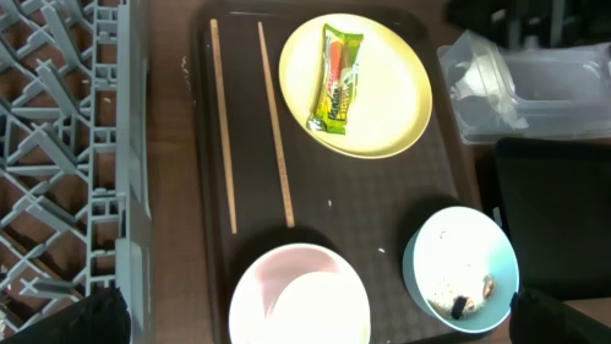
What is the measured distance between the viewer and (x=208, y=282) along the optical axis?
36.3cm

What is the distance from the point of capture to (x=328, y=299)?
36.5 centimetres

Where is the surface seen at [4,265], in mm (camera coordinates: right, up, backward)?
(-244, -76, -327)

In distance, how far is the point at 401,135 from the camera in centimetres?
45.6

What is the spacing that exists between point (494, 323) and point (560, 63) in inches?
15.96

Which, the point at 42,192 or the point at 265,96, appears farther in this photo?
the point at 265,96

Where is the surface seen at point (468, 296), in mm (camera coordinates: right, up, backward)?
(169, -129, -406)

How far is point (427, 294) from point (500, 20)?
0.26 m

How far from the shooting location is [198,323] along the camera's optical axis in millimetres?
350

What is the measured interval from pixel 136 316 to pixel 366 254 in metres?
0.22

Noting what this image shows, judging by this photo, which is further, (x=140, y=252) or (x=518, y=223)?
(x=518, y=223)

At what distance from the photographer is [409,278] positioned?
39.5cm

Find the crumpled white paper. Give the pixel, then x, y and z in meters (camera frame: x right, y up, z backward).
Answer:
[481,72], at (0.197, 0.111, -0.438)

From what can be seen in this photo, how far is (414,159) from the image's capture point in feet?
1.49

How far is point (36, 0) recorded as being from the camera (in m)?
0.39

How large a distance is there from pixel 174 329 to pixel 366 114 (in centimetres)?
29.5

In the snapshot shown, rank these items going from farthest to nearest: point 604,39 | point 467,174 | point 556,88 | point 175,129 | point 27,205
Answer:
point 556,88 > point 467,174 > point 175,129 > point 27,205 > point 604,39

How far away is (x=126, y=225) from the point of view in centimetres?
26.9
